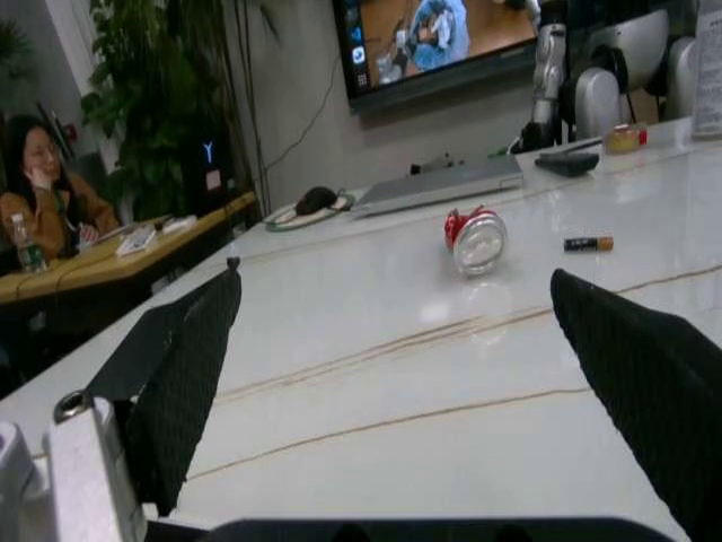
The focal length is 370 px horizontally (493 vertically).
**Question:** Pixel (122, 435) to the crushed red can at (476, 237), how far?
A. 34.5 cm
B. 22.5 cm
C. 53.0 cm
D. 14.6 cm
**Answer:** A

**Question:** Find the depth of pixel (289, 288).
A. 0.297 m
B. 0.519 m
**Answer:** B

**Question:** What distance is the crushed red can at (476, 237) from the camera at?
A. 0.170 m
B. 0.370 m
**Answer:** B

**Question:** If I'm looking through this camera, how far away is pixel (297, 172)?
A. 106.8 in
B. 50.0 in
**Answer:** A

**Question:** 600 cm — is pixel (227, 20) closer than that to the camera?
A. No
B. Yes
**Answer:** B

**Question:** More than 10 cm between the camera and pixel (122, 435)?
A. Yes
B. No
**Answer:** B

